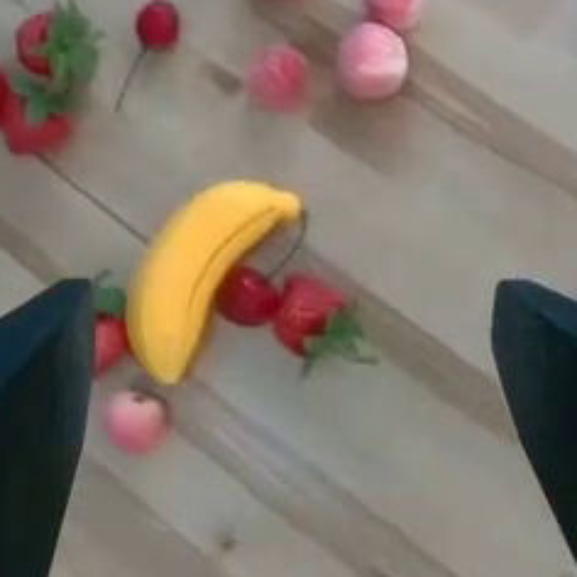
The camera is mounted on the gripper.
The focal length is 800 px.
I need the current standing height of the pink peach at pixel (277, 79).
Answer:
21 mm
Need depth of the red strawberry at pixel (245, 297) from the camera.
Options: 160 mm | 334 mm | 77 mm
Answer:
334 mm
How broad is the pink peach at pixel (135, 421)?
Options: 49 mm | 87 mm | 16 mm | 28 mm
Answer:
28 mm
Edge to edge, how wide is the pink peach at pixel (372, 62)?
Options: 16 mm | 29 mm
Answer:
29 mm
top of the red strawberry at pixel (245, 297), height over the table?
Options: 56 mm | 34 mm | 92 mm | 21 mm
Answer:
21 mm
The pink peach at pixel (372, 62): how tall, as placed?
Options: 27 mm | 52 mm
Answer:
27 mm
